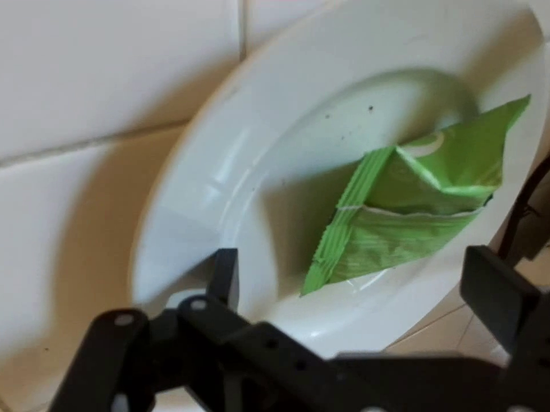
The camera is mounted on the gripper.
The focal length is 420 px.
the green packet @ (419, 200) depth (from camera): 0.158 meters
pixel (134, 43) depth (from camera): 0.116 meters
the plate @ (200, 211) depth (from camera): 0.142 meters
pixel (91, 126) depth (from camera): 0.122 meters
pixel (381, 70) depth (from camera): 0.148 meters
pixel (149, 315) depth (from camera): 0.148 meters
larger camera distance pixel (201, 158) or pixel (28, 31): Pixel (201, 158)
